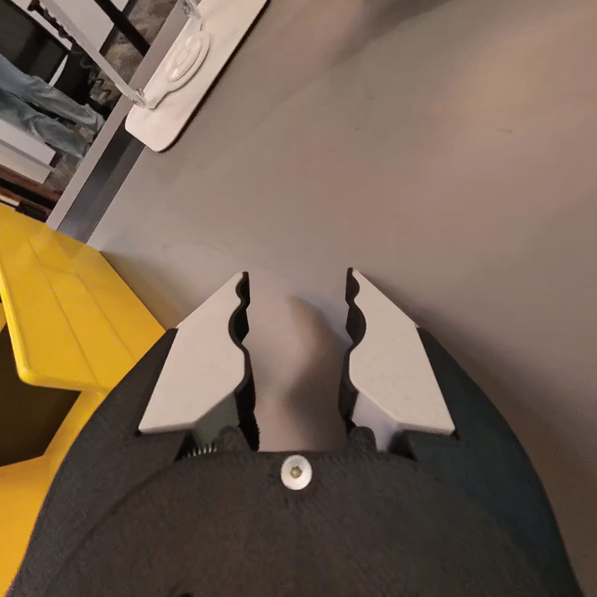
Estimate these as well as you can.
Along the optical axis, what's the offset from the surface at 581,285 to the surface at 155,30 (metres)? Tell me briefly.

Roughly 2.383 m farther from the camera.

Less than 0.27 m from the camera: is that where the surface at 120,328 is?

Yes

How far away does the surface at 316,389 sit from the point where this was shot (metres)? Tell me briefly.

Approximately 0.146 m.

